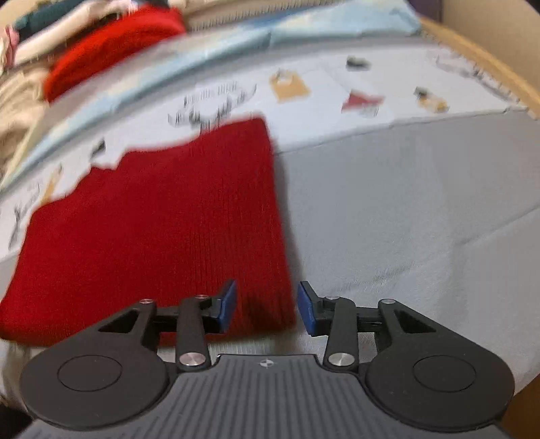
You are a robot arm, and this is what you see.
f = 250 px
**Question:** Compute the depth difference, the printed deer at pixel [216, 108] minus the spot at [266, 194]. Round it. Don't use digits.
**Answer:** Eighteen centimetres

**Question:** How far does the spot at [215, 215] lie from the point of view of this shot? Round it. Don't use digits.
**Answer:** Twenty-four centimetres

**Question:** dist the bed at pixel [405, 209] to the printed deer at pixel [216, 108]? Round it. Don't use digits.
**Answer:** Thirty-seven centimetres

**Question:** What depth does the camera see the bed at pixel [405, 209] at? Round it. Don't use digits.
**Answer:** Twenty-four centimetres

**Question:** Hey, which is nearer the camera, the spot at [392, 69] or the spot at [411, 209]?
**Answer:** The spot at [411, 209]

